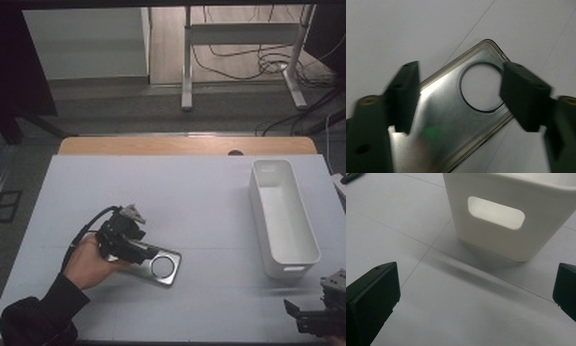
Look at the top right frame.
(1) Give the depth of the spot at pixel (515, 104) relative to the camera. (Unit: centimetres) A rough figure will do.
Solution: Roughly 9 cm
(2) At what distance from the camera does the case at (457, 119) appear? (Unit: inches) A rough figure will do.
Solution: Roughly 6 in
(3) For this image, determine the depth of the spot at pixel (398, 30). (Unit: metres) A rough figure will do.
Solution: Roughly 0.16 m
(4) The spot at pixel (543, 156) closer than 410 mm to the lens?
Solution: Yes
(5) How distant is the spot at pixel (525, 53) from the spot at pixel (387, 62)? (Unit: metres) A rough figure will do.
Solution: Roughly 0.15 m
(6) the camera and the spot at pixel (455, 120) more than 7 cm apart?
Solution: Yes
